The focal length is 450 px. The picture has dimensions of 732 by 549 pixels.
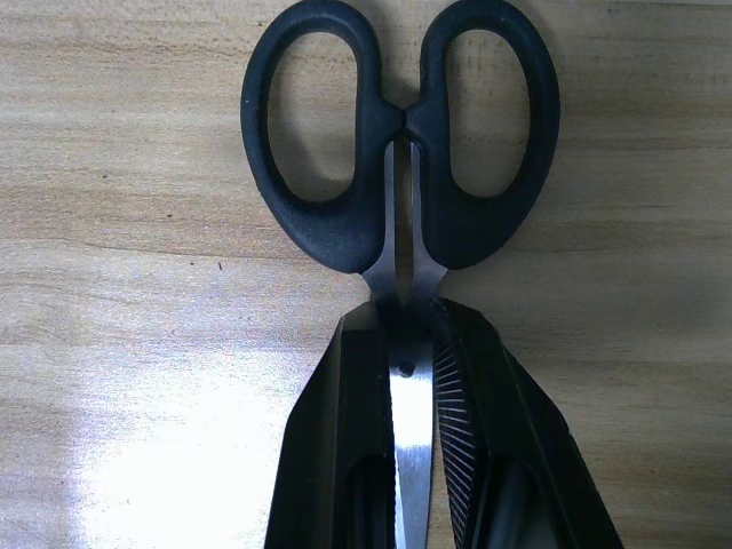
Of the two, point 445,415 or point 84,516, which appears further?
point 84,516

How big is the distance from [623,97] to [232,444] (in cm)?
12.5

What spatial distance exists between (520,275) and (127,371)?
98 mm

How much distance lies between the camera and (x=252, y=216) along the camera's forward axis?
0.104 meters

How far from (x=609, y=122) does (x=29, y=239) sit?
13.8cm

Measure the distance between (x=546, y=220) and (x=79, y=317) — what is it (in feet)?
0.373

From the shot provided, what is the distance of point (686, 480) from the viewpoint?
0.115 m

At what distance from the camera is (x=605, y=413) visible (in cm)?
11.2

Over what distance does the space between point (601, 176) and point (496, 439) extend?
0.072 meters

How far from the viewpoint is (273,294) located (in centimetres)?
10.7

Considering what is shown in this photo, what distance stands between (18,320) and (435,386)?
0.101m

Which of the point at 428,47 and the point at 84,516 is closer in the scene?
the point at 428,47

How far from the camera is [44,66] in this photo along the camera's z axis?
0.100 metres

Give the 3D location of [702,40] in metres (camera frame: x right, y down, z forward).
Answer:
(0.076, -0.053, 0.100)

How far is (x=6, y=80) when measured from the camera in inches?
3.94

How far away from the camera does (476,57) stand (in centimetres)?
9.9

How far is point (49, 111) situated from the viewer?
0.101 meters

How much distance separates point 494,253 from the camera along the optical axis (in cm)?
10.5

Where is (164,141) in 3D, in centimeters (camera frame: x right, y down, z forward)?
(-4.6, -3.1, 10.2)

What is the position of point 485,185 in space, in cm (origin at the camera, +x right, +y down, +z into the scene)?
(2.7, -2.1, 10.3)
